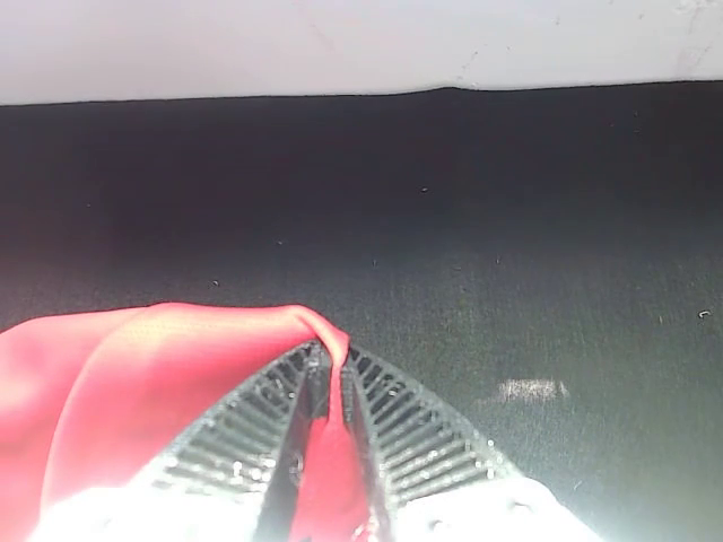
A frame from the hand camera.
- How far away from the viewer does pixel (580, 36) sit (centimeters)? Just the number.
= 28
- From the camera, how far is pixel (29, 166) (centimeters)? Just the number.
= 29
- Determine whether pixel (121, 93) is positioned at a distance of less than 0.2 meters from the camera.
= no
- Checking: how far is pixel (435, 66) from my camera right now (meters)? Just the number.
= 0.29
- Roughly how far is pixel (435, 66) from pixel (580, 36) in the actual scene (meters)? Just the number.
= 0.08
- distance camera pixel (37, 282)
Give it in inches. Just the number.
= 10
